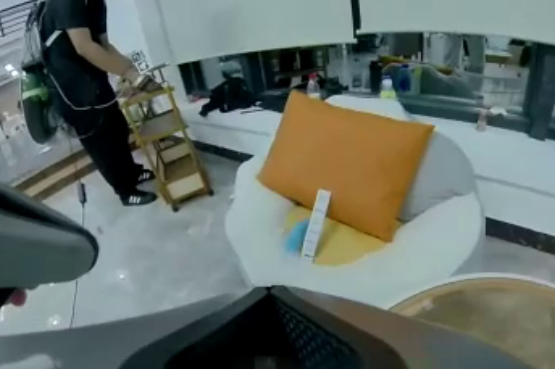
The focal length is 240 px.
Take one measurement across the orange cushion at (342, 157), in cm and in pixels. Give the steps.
Real size: about 48.7 cm
Edge pixels: (277, 133), (410, 184)
Size in the image = sqrt((410 - 277)^2 + (184 - 133)^2) = 142 px
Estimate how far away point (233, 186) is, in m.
1.53
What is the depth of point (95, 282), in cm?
94.4
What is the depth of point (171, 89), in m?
1.18
